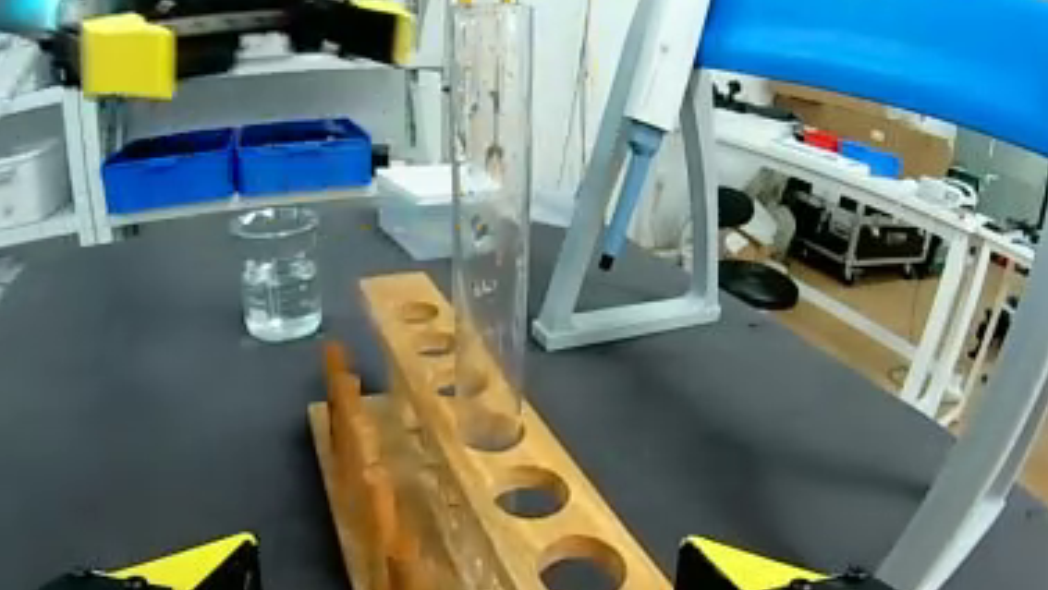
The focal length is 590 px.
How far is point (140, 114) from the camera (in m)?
1.881
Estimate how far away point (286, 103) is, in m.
2.089
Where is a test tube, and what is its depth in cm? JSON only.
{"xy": [494, 37], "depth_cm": 11.9}
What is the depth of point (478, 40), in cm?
12.0
